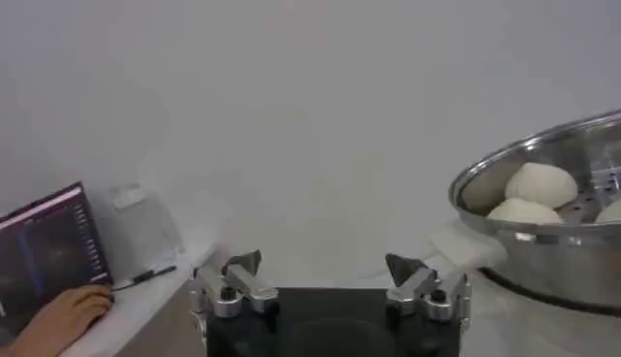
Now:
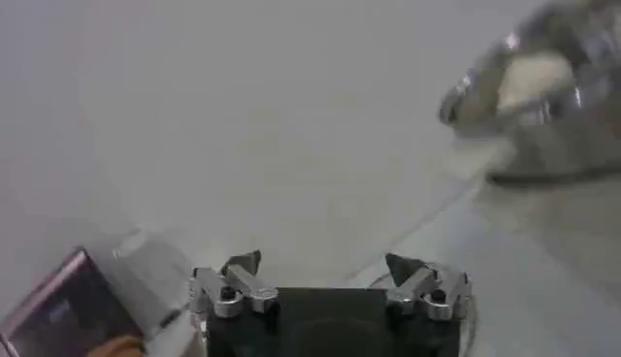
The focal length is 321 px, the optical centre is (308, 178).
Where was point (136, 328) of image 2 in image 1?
[108, 276]
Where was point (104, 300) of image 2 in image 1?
[86, 240]
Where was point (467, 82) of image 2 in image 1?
[481, 166]
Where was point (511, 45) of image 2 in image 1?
[530, 147]
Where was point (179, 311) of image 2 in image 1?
[155, 275]
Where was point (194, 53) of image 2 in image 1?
[245, 45]
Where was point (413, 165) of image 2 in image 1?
[410, 212]
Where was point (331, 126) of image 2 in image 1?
[348, 153]
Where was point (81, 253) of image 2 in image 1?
[77, 189]
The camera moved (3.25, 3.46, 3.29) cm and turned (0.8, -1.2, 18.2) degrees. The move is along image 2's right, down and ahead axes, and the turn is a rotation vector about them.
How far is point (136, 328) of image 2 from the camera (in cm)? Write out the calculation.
Match in image 1: (108, 276)
Lens distortion: small
Corrected for the turn = (108, 276) rotated by (-0.8, 1.2, -18.2) degrees = (157, 336)
Disparity in x = 157 - 136 = 21 px
Pixels from centre = 157 - 308 = -151 px
Depth = (focal length · move right - pixels from centre · move ahead) / disparity = (321 · 3.25 - (-151) · 3.29) / 21 = (1043.25 - (-496.79)) / 21 = 1540.04 / 21 = 73.3 cm
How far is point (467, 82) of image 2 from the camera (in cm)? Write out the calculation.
Match in image 1: (481, 166)
Lens distortion: small
Corrected for the turn = (481, 166) rotated by (-0.8, 1.2, -18.2) degrees = (478, 115)
Disparity in y = 115 - 82 = 33 px
Pixels from centre = 115 - 178 = -63 px
Depth = (focal length · move down - pixels from centre · move ahead) / disparity = (321 · 3.46 - (-63) · 3.29) / 33 = (1110.66 - (-207.27)) / 33 = 1317.93 / 33 = 39.9 cm
